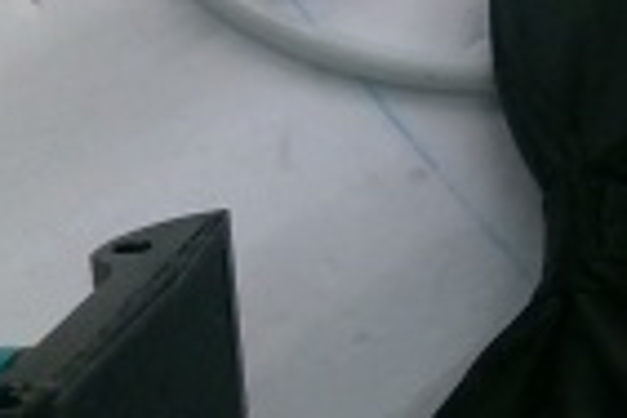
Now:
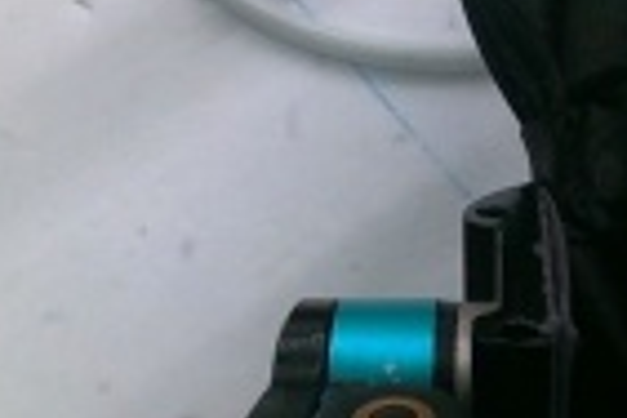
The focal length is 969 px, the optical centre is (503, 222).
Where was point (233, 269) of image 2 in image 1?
hidden
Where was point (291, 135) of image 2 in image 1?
[283, 166]
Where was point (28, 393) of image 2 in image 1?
out of view
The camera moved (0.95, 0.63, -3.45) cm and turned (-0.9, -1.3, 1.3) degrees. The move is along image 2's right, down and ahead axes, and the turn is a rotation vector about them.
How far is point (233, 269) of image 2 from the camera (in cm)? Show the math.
Same point in image 1: hidden, so can't triangulate
Estimated depth ≈ 16.9 cm
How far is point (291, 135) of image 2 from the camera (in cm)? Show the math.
Same point in image 1: (283, 166)
Lens distortion: small
Without the rotation = (283, 166) rotated by (0.9, 1.3, -1.3) degrees = (304, 156)
Disparity in y = 156 - 135 = 21 px
Pixels from centre = 156 - 222 = -66 px
Depth = (focal length × move down - pixels from centre × move ahead) / disparity = (969 × 0.63 - (-66) × (-3.45)) / 21 = (610.47 - 227.7) / 21 = 382.77 / 21 = 18.2 cm
